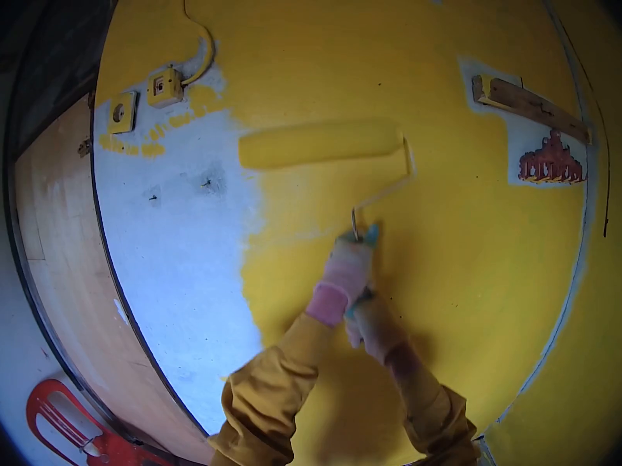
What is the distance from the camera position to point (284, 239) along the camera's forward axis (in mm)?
404

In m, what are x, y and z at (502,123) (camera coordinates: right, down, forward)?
(0.405, -0.233, 0.345)

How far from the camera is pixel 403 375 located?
0.259 m

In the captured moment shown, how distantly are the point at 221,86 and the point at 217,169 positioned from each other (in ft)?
0.475

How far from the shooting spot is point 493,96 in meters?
0.293

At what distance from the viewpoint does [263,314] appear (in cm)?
44.0

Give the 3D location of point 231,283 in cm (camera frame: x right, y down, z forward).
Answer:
(-14.8, 9.4, 42.4)

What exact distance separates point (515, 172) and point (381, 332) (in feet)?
1.513

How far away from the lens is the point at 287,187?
38.2 cm

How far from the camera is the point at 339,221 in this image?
0.400 metres

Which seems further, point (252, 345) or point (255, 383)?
point (252, 345)

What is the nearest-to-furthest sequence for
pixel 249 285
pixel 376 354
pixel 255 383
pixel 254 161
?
pixel 255 383 < pixel 376 354 < pixel 254 161 < pixel 249 285

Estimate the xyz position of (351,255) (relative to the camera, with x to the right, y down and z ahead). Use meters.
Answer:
(0.050, 0.028, 0.291)

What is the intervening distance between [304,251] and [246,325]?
20.0 cm

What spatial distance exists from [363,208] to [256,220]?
18.2cm

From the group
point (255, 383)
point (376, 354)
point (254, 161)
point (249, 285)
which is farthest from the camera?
point (249, 285)

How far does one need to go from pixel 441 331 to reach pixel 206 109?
653 millimetres

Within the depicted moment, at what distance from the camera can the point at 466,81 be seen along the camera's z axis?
32.5 centimetres

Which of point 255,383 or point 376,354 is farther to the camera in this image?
point 376,354

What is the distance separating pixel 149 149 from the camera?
346 millimetres

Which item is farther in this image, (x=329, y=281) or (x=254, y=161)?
(x=254, y=161)

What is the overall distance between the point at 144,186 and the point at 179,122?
0.453 feet

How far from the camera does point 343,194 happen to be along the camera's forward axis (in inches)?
15.31
